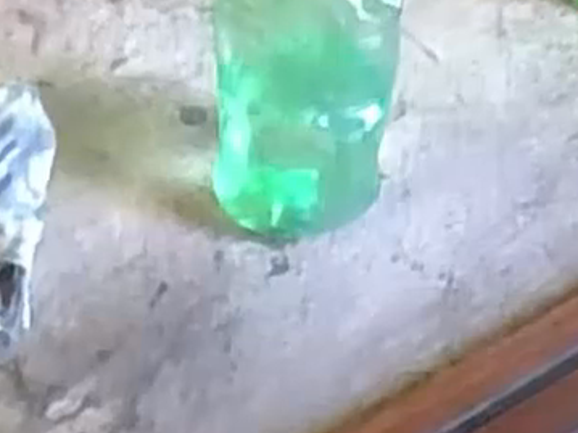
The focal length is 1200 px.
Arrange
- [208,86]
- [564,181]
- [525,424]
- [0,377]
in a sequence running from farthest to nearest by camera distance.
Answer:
[208,86] → [564,181] → [0,377] → [525,424]

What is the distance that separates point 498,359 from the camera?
1.749 feet

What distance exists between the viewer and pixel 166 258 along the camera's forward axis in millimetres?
605

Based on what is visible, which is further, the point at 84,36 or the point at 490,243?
the point at 84,36

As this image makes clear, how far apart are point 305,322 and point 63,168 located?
0.174 metres

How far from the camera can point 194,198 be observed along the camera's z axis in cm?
63.2

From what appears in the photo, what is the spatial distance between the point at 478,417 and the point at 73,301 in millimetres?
207

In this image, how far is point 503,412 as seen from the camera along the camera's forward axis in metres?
0.509

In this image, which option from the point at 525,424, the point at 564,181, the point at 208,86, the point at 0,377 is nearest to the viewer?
the point at 525,424

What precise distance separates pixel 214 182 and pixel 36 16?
22.8 centimetres

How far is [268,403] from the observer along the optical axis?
0.547 m

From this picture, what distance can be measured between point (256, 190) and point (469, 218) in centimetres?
10.9

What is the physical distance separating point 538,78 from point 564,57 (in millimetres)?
22

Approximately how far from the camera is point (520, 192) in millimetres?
620

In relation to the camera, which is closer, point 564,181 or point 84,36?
point 564,181

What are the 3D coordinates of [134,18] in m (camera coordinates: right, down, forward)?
(-0.099, -0.126, 0.758)

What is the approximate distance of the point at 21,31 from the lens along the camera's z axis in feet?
2.471

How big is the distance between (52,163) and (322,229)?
0.483 ft

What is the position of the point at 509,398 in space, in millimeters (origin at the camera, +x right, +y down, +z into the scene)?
(94, 77, 514)

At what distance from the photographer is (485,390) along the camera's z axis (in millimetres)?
521

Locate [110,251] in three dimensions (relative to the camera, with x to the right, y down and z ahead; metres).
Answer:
(-0.091, 0.018, 0.610)

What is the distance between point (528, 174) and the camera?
63.0cm

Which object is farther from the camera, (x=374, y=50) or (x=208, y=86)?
(x=208, y=86)
